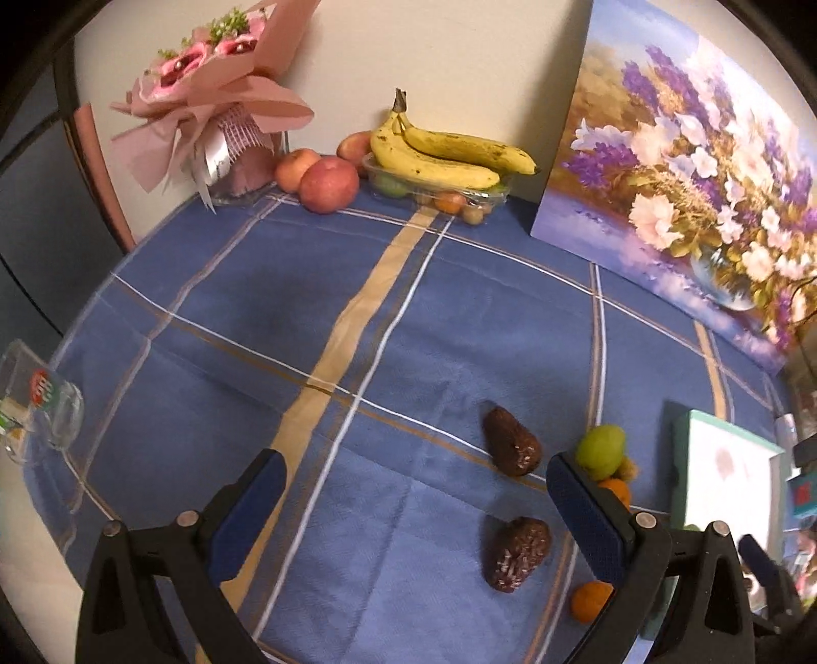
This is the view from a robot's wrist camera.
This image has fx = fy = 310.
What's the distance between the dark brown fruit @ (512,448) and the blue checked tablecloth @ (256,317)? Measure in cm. 24.5
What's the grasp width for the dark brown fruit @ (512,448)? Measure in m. 0.033
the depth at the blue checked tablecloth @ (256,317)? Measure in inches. 10.5
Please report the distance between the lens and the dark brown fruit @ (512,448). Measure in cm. 20.1
